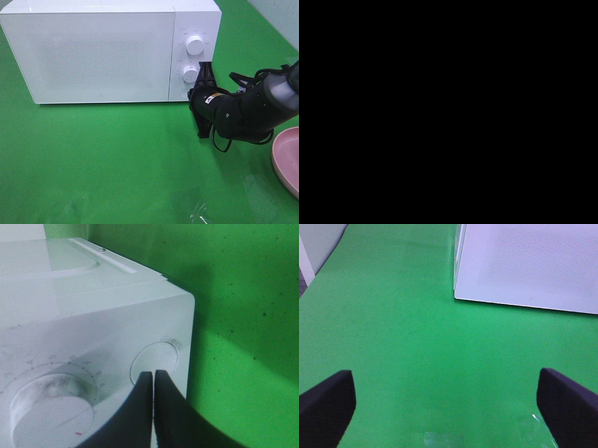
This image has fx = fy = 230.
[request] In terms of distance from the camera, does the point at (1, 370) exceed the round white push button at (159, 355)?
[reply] no
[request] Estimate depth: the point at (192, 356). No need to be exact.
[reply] 19 cm
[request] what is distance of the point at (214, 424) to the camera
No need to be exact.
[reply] 18 cm
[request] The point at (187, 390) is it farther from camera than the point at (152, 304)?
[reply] yes
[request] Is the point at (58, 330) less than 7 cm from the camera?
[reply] no
